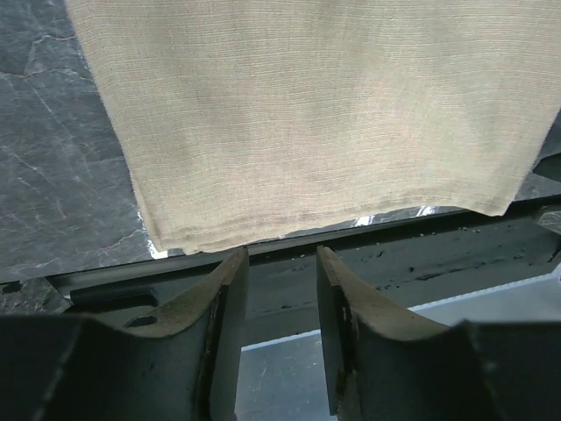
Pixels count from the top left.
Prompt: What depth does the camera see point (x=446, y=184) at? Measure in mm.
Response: approx. 254 mm

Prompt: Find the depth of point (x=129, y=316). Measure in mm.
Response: approx. 240 mm

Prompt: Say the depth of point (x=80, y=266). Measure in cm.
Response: approx. 21.6 cm

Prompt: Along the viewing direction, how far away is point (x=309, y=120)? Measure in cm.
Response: approx. 19.0 cm

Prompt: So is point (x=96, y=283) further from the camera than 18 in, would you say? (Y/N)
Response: N

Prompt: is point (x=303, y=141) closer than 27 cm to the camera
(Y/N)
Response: Y

